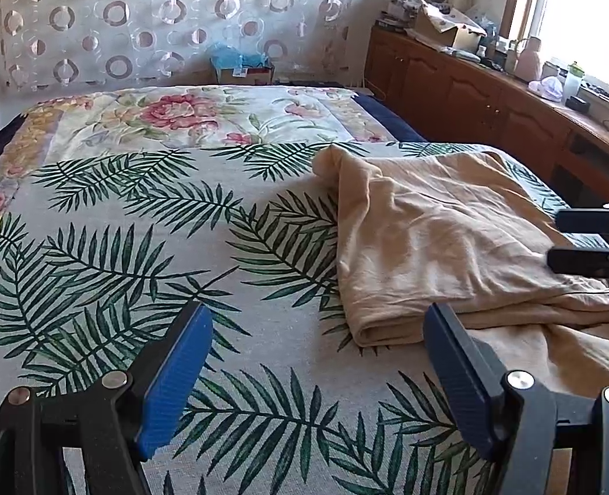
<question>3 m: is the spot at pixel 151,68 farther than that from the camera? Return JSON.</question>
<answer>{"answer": false}</answer>
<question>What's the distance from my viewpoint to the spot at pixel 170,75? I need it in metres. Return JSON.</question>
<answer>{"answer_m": 1.746}</answer>
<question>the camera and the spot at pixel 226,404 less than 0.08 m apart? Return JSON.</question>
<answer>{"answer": false}</answer>
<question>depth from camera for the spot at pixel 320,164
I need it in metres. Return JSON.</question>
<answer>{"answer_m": 0.354}</answer>
